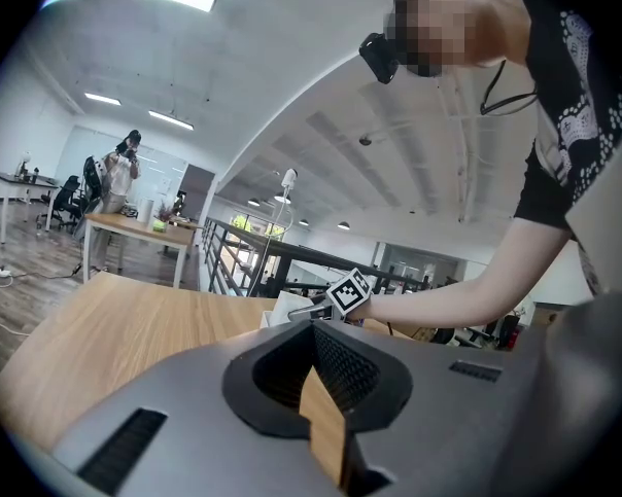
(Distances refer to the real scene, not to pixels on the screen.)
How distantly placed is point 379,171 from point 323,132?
181.7 cm

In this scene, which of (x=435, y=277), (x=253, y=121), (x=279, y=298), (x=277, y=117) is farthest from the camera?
(x=435, y=277)

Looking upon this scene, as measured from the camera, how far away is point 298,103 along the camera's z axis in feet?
3.303

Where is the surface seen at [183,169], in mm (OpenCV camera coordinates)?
(-3569, -2206, 3357)

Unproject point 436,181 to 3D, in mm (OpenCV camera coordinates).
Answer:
(3132, -1670, 3079)

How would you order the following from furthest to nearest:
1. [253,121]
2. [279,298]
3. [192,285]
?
1. [253,121]
2. [192,285]
3. [279,298]

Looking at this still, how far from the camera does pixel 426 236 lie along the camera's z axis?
4519 mm

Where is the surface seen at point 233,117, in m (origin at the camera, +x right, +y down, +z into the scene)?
(-1.990, -3.321, 3.003)

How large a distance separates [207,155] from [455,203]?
292.05 inches

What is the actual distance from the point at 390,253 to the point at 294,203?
4497 millimetres

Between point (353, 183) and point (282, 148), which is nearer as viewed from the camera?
point (282, 148)

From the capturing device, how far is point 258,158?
4761mm

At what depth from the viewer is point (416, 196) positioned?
4108 millimetres

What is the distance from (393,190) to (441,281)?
3.435 m

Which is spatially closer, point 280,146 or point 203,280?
point 203,280

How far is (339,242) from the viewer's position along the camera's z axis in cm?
601.8

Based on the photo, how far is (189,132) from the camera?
3.164 m

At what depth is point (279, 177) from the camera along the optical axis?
18.038 feet

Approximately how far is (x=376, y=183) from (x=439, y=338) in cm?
446.0

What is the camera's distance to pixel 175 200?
3.384 m

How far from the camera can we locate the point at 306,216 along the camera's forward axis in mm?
6998

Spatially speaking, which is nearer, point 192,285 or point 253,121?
point 192,285

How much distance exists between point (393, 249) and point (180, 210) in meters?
6.994
